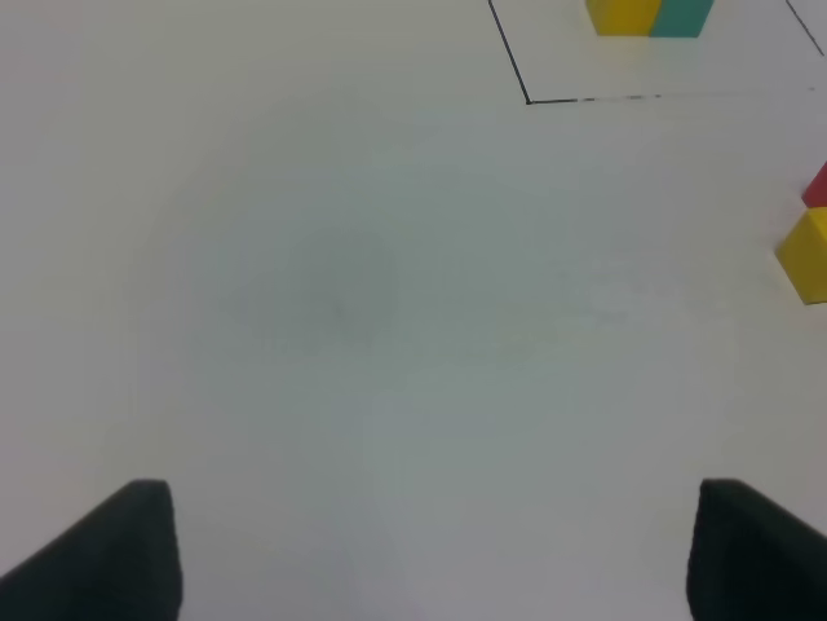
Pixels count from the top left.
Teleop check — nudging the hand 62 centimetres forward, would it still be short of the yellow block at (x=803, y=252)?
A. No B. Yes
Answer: A
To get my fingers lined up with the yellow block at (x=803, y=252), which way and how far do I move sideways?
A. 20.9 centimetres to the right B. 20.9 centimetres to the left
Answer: A
